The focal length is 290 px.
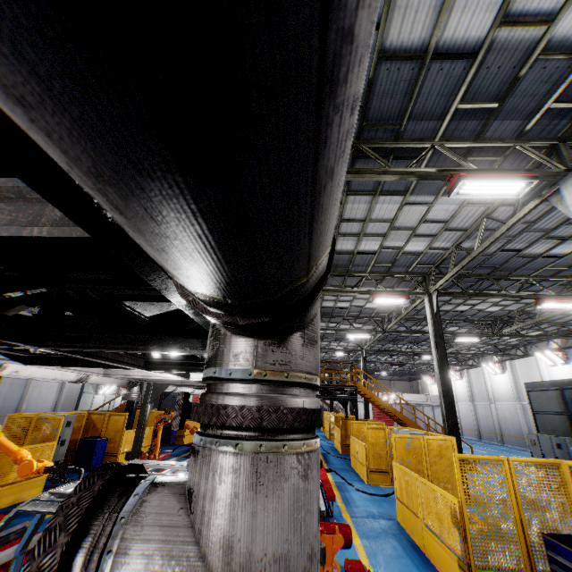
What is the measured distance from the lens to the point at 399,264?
13.2 m

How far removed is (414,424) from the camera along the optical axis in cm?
1677

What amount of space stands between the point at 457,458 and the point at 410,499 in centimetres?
304

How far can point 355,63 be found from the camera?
0.31 meters

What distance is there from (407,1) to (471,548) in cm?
931

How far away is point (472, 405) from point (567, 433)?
2592 centimetres

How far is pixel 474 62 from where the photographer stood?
541cm

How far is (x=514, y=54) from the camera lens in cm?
530

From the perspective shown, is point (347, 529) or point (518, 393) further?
point (518, 393)

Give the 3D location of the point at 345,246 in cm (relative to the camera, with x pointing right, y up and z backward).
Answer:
(248, 166, -1194)

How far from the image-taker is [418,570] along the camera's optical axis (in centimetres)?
579

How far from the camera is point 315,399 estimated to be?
1103 mm

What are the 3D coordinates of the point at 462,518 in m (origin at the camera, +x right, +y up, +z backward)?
(3.18, -4.20, -5.16)

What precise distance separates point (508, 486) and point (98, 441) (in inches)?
570

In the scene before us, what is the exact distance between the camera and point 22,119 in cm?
29

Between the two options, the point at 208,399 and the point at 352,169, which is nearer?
the point at 208,399

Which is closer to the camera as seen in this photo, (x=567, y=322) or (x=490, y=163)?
(x=490, y=163)

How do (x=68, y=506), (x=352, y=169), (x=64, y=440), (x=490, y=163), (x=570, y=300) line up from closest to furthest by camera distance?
(x=68, y=506) < (x=352, y=169) < (x=490, y=163) < (x=64, y=440) < (x=570, y=300)

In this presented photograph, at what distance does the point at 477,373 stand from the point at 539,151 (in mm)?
34419

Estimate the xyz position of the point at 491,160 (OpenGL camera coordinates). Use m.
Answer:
(5.42, 3.32, -7.56)

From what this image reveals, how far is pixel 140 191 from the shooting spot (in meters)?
0.34

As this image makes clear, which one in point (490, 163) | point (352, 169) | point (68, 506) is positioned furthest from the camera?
point (490, 163)

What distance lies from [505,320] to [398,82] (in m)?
20.8
